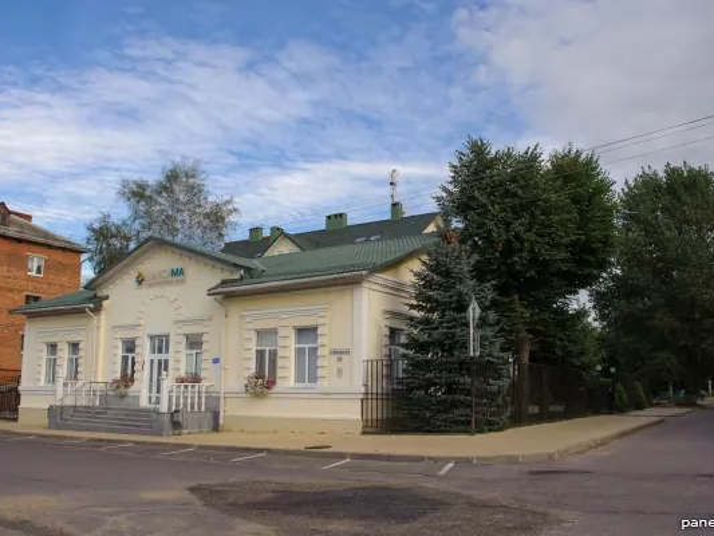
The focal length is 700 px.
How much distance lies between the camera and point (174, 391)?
22736 mm

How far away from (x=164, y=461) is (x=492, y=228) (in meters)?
12.8

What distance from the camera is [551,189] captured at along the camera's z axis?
76.2ft

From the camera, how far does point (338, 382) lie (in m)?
20.8

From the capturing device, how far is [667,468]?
41.1 feet

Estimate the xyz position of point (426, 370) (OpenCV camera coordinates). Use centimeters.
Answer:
(197, 290, 1976)

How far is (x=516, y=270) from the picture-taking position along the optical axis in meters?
23.4

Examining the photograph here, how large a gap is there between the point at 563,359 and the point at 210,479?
2131 cm

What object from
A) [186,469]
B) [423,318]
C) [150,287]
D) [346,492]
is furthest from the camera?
[150,287]

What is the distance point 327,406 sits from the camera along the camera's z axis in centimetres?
2082

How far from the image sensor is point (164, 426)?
848 inches

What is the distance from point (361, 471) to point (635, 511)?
5.96 meters

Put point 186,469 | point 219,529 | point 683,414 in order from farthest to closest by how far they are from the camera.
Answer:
point 683,414
point 186,469
point 219,529

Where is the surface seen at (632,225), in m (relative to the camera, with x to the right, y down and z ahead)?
(18.31, -2.80, 46.08)

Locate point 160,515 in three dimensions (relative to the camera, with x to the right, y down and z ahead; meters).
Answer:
(-2.35, 2.95, 8.38)

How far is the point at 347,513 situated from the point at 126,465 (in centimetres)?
737

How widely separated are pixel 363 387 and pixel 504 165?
30.1 feet

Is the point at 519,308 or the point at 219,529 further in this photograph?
the point at 519,308

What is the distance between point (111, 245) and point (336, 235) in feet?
49.3

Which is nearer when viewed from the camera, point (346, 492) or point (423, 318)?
point (346, 492)

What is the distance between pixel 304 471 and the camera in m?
13.2

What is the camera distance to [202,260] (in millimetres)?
24948

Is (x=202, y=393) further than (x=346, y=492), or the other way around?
(x=202, y=393)
